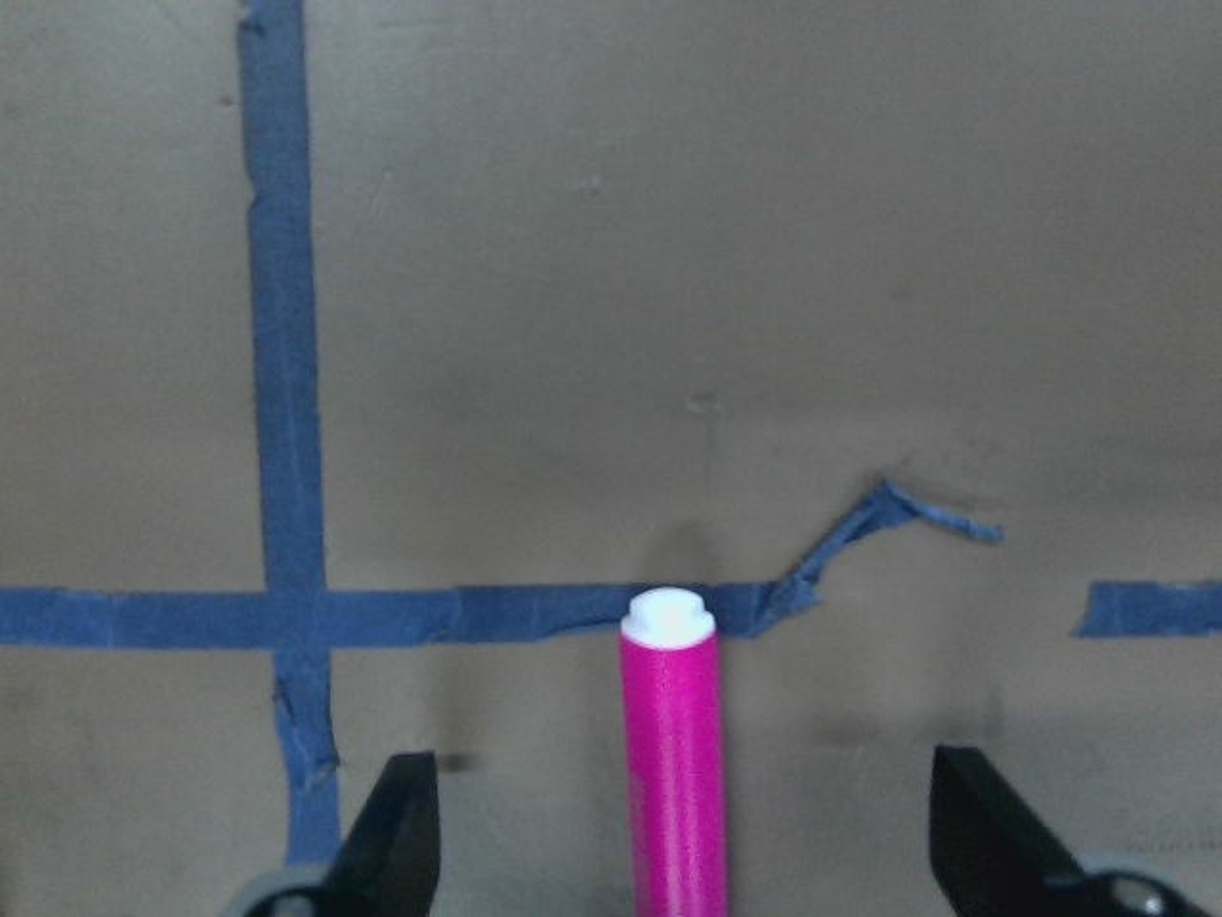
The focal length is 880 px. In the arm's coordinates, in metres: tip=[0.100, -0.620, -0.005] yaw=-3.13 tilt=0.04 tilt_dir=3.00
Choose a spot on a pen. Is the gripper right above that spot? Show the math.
Pen: pixel (671, 767)
Where the gripper would land: (682, 784)
Offset right in the picture ≈ -0.003 m
Offset up in the picture ≈ 0.011 m
Picture right, in the arm's axes = (cos(yaw), sin(yaw)) = (cos(-3.13), sin(-3.13)) = (-1.000, -0.012)
Picture up, in the arm's axes = (-sin(yaw), cos(yaw)) = (0.012, -1.000)
Move = offset right × picture right + offset up × picture up = -0.003 × (-1.000, -0.012) + 0.011 × (0.012, -1.000) = (0.003, -0.011) m
Goal = tip + move = (0.100, -0.620) + (0.003, -0.011) = (0.103, -0.631) m
Length of the move = √(0.003² + (-0.011)²) = 0.011 m
Lined up (within 0.02 m)? 0.011 < 0.02, so yes
